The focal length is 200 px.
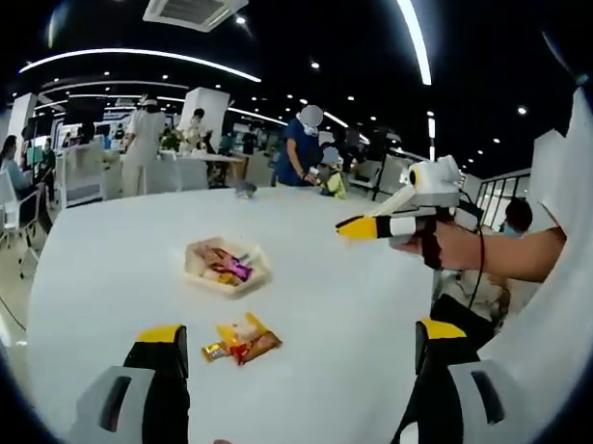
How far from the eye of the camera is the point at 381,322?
1.114ft

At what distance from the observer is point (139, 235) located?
38.0cm

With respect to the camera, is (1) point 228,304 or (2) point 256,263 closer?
(1) point 228,304

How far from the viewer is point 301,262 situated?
0.46m

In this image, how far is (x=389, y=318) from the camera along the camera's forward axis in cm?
35.1

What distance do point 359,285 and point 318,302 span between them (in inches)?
4.83

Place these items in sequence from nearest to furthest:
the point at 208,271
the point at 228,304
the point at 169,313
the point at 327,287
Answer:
the point at 169,313 → the point at 228,304 → the point at 208,271 → the point at 327,287

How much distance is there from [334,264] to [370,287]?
0.11m

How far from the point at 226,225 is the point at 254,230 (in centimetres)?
7.6

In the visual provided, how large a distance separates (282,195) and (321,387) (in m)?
0.70

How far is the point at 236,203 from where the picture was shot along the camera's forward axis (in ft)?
2.14

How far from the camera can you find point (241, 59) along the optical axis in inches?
133.80

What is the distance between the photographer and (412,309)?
385 millimetres

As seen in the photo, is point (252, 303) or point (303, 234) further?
point (303, 234)

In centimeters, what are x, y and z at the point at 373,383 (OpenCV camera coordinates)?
(11.5, 23.9, 21.7)

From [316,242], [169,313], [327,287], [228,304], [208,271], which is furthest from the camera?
[316,242]

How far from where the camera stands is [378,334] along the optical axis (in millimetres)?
309

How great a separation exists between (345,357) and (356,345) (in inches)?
1.34

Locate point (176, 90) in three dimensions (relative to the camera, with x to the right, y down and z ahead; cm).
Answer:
(-171.7, -192.8, 212.1)

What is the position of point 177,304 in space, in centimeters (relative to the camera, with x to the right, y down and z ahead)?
(-19.1, 13.1, 27.0)

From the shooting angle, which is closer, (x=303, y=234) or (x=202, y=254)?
(x=202, y=254)

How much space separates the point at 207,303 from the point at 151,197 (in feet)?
1.56

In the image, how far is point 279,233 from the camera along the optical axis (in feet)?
1.80
